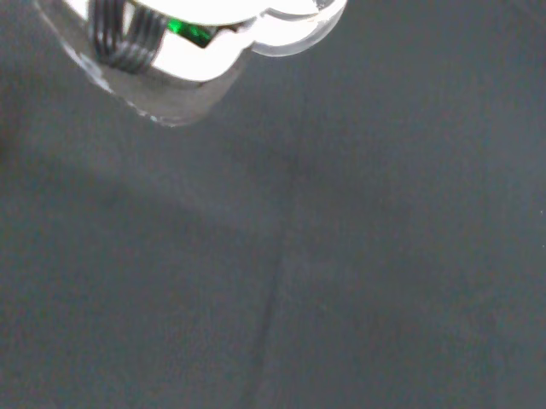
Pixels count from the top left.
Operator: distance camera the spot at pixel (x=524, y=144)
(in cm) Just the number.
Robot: 58.0
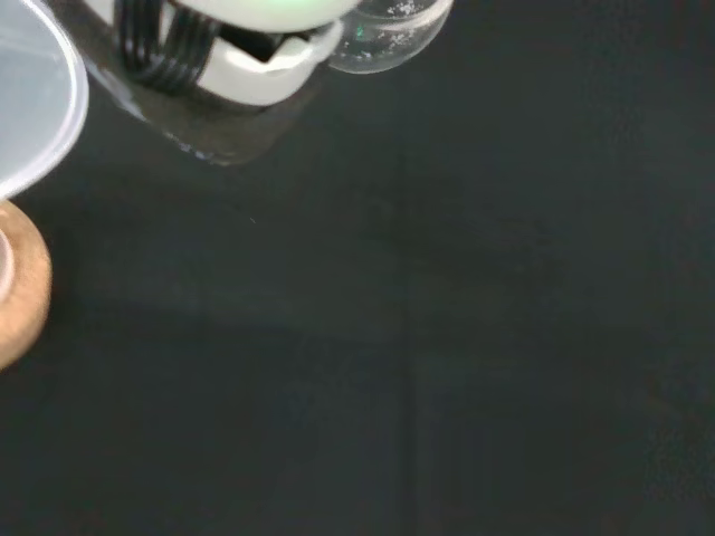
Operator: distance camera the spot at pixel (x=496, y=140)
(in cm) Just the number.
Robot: 49.8
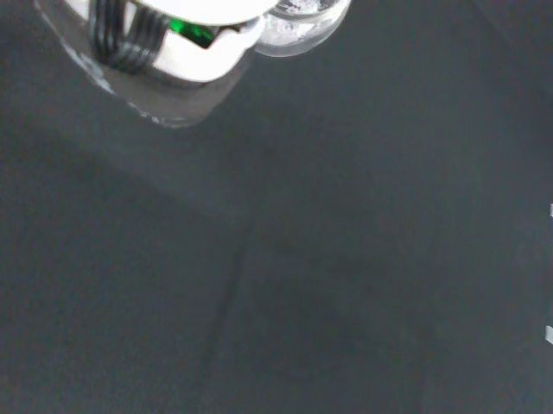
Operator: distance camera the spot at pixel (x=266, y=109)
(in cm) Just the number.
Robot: 41.1
